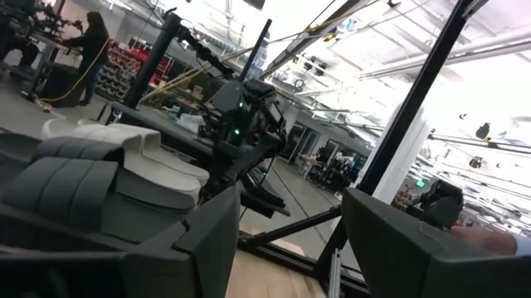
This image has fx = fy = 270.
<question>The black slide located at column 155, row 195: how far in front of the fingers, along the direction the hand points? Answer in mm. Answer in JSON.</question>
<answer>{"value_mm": 216}</answer>
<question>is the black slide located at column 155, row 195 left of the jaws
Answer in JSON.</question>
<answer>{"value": true}</answer>
